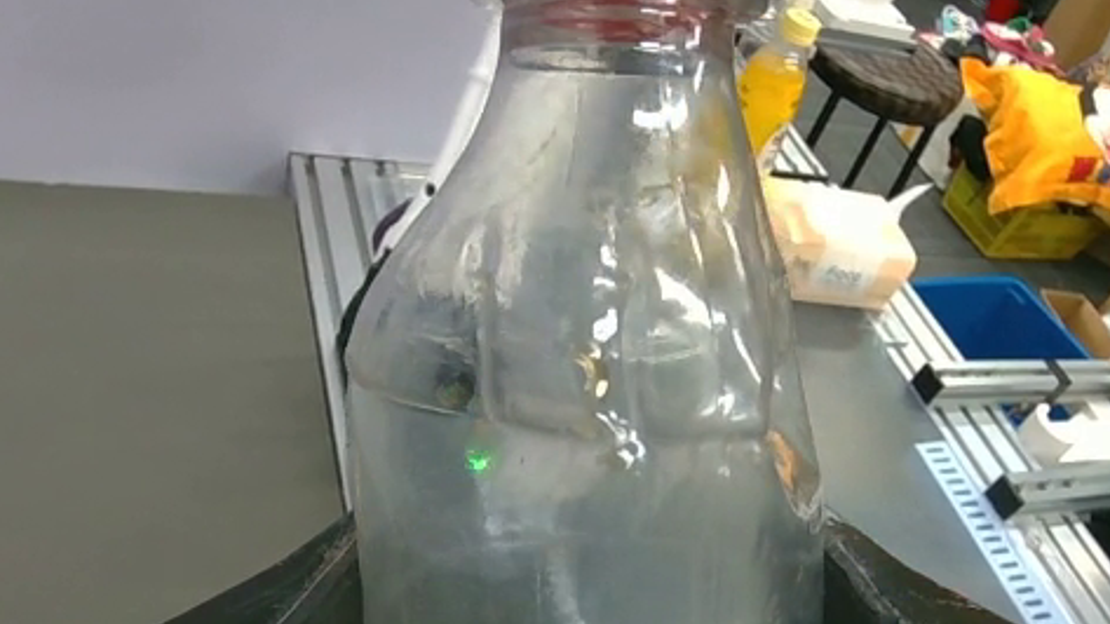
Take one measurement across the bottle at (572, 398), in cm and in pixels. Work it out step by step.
Actual size ~ 5.0 cm
Edges: (347, 405), (800, 391)
Size in the image = sqrt((800 - 347)**2 + (405 - 391)**2) = 453 px
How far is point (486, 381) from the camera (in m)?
0.09
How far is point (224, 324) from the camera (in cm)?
62.9
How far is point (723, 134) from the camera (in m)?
0.10
